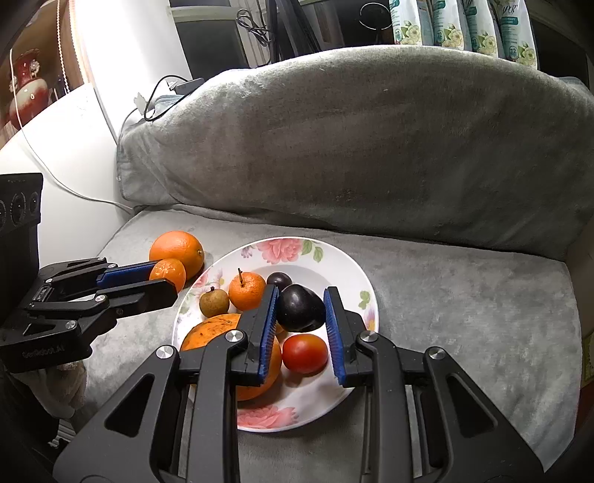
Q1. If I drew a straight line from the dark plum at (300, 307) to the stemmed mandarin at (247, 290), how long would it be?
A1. 100 mm.

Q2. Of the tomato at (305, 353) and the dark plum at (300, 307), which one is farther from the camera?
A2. The tomato.

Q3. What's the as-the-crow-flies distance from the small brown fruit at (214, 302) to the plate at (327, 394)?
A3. 122 mm.

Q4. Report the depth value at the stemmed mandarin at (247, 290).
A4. 194 mm.

